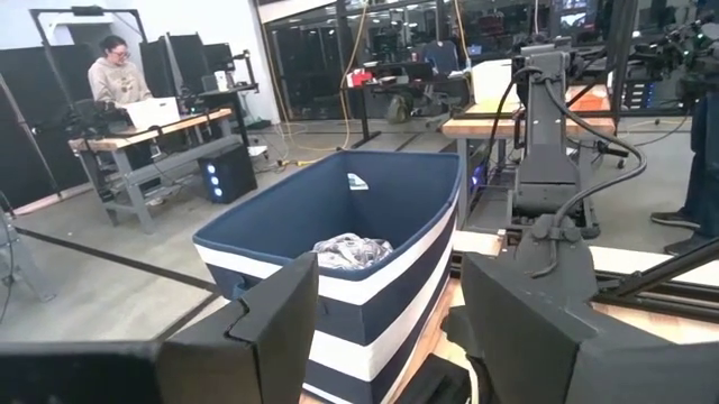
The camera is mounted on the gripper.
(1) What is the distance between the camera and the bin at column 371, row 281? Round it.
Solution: 37 centimetres
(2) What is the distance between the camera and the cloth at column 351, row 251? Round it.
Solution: 63 centimetres
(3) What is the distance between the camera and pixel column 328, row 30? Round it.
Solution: 532 centimetres
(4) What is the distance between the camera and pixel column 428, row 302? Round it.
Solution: 58 centimetres
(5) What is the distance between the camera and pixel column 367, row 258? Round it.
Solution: 63 centimetres
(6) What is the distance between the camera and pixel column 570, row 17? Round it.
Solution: 330 centimetres
